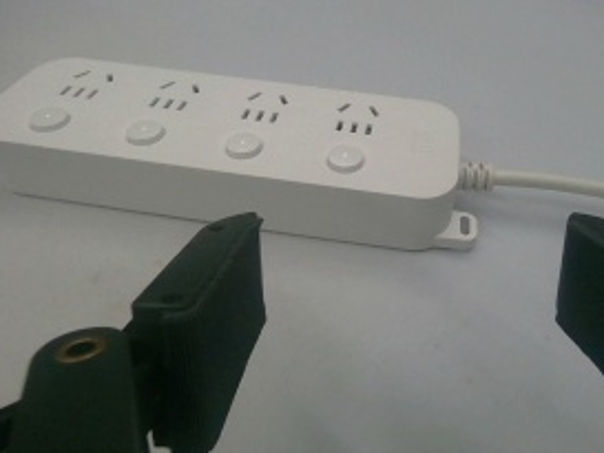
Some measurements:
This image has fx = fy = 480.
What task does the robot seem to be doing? Possibly reaching toward a power strip.
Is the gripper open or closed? The gripper is open.
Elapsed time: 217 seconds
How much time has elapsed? 217 seconds have elapsed.
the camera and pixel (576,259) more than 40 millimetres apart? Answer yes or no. yes
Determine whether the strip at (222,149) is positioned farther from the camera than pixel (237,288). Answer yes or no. yes
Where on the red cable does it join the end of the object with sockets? The cable is white, not red.
